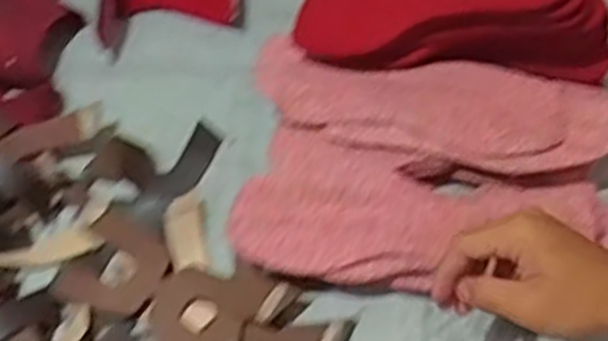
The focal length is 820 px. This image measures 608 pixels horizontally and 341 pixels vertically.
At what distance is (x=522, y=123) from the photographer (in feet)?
2.186

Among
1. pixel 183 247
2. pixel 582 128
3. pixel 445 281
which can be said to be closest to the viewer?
pixel 445 281

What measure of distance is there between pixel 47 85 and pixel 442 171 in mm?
409

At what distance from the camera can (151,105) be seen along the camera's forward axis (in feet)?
2.623

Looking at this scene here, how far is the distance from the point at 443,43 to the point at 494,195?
0.133m

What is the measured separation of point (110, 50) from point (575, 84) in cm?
45.4

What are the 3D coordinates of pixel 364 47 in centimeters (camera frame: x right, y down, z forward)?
(5.1, -10.3, 68.6)

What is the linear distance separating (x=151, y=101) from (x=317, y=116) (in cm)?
18.6

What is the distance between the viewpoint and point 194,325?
2.272 feet

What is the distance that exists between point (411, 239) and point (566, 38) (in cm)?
20.2

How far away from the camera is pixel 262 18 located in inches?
32.67

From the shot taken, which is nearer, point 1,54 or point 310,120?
point 310,120

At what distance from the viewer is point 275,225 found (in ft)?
2.162

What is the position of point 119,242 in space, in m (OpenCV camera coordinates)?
(-0.158, 0.062, 0.724)

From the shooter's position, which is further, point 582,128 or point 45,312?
point 45,312

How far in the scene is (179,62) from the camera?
81.8cm

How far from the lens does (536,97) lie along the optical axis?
0.673 metres

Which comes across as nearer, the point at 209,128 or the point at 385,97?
the point at 385,97

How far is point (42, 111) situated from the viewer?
2.739ft

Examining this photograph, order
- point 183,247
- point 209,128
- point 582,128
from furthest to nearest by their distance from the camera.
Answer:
point 209,128 → point 183,247 → point 582,128

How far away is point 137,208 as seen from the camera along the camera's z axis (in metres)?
0.744

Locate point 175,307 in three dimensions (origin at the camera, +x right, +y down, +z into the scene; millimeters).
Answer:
(-106, 114, 698)

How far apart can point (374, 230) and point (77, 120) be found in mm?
303
